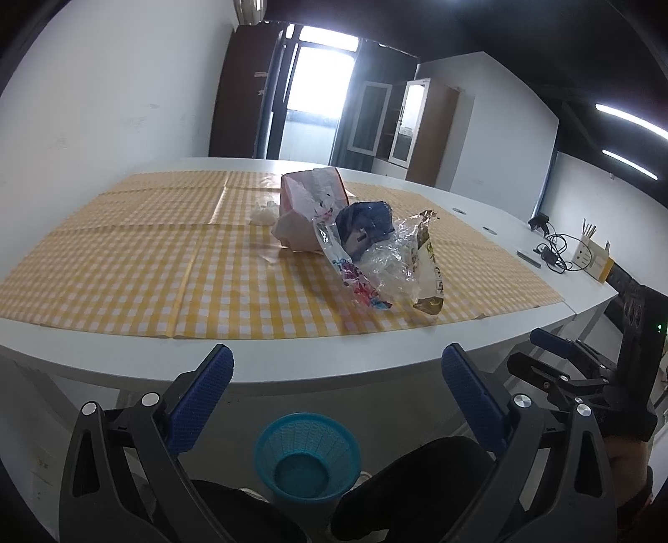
Along the camera's viewing axis, the table at (292, 368) is 20.5 cm out.
From where the picture was taken, the checked cloth at (146, 267) is about 26.9 cm away.
Comparing the spot at pixel (417, 200) with the spot at pixel (314, 134), the nearer to the camera is the spot at pixel (417, 200).
